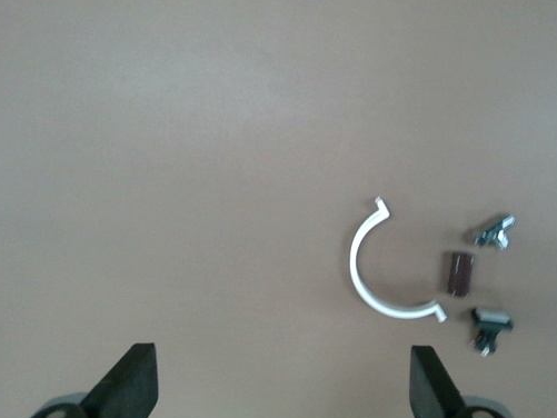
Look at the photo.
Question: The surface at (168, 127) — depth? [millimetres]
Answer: about 649 millimetres

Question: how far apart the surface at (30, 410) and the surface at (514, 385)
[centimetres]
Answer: about 78.4 centimetres

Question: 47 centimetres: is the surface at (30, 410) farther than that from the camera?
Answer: yes

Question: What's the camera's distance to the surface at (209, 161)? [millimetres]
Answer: about 646 millimetres

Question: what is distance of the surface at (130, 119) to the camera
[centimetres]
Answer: about 65.5 centimetres

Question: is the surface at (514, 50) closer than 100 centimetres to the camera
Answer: yes

